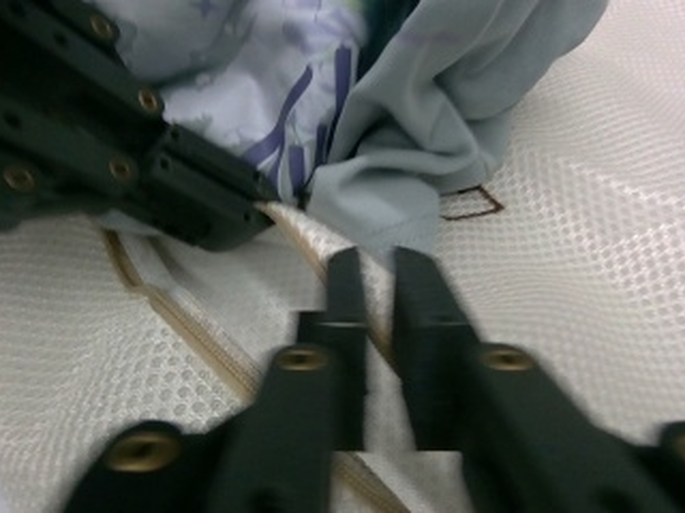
> how about the spot at pixel [345, 206], is it farther than 7.4 cm from the camera
True or false?
True
> How far off is the spot at pixel [656, 208] from whoever took this picture?
16.4 cm
> From where this photo was taken, how far away is the spot at pixel [260, 135]?
12.6 cm
> Is the spot at pixel [116, 402] farther from the camera than the spot at pixel [129, 300]? True or false?
False
> How far off is the spot at pixel [219, 30] from whoever took this picture?
14.3 cm
> Depth estimate for the spot at pixel [302, 22], please.
13.4 cm
